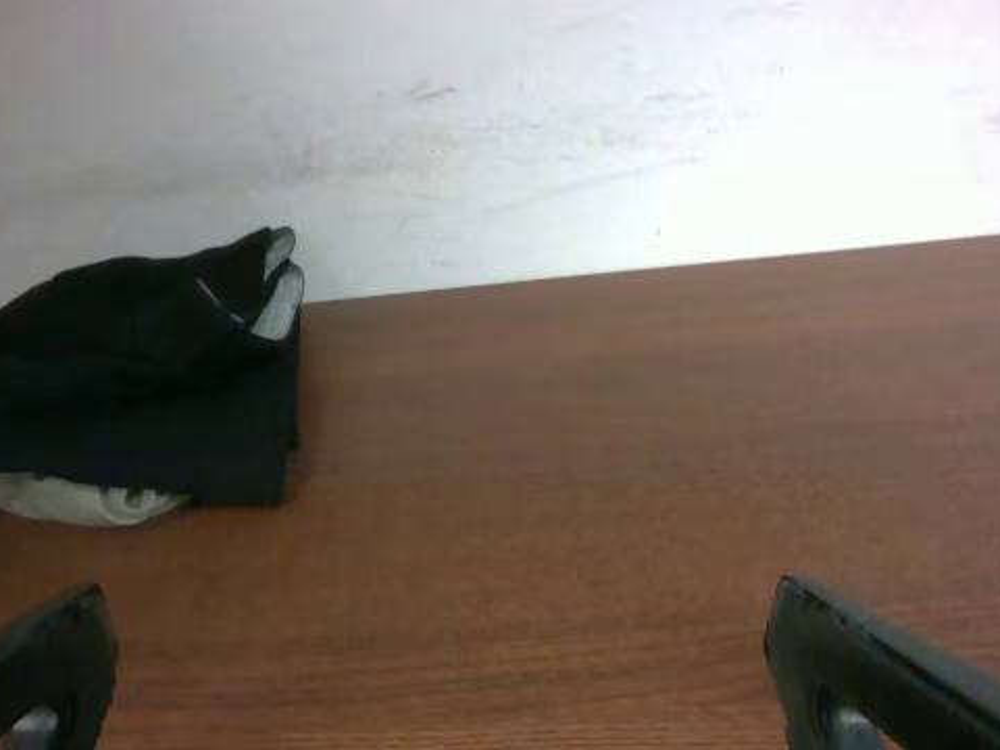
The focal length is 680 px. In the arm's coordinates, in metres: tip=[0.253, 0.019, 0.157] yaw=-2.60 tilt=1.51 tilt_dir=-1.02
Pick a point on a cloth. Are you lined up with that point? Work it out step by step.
Cloth: at (113, 386)
Spot straight below the gripper: below the image
Gap right in the image ~ -0.213 m
Gap up in the image ~ 0.277 m
Image right, in the arm's axes = (cos(yaw), sin(yaw)) = (cos(-2.60), sin(-2.60)) = (-0.857, -0.516)
Image up, in the arm's axes = (-sin(yaw), cos(yaw)) = (0.516, -0.857)
Move = gap right * image right + gap up * image up = -0.213 * (-0.857, -0.516) + 0.277 * (0.516, -0.857) = (0.325, -0.127) m
Target = tip + move = (0.253, 0.019) + (0.325, -0.127) = (0.578, -0.108) m
Distance to move = sqrt(0.325**2 + (-0.127)**2) = 0.349 m
Lined up (within 0.02 m)? 0.349 >= 0.02, so no
